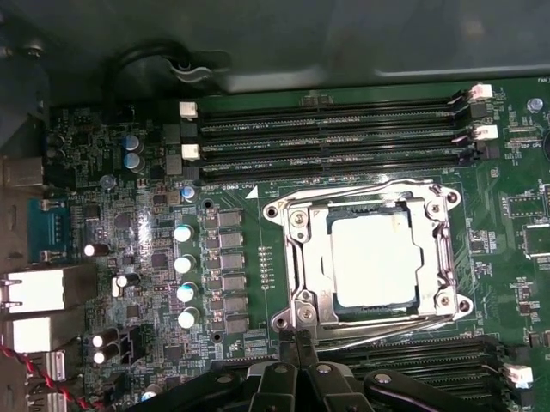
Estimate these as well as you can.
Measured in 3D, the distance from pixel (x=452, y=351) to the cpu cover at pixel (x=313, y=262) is 8 cm.
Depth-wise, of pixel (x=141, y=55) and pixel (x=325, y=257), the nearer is pixel (x=141, y=55).
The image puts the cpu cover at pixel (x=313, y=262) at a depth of 17 cm.
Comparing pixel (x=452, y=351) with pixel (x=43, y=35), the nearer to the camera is pixel (x=43, y=35).
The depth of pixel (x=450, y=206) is 18 cm.
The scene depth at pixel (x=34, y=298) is 14 cm.
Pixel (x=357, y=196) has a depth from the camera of 17 cm.
